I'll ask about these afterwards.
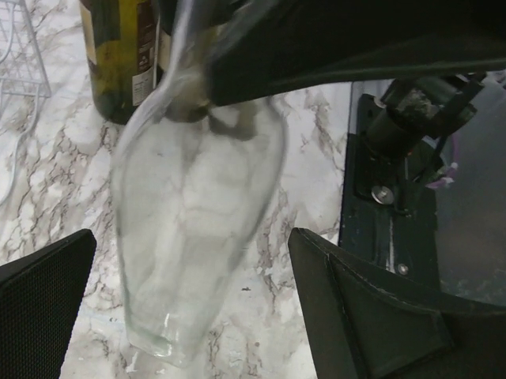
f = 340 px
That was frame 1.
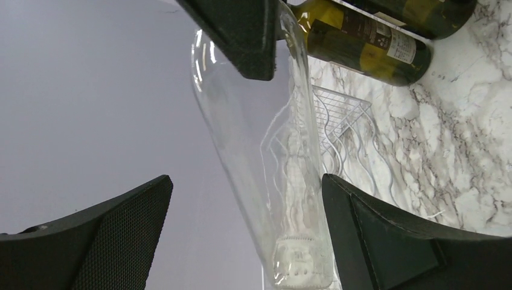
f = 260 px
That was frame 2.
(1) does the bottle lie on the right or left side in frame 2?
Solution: right
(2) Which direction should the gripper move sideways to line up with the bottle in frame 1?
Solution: left
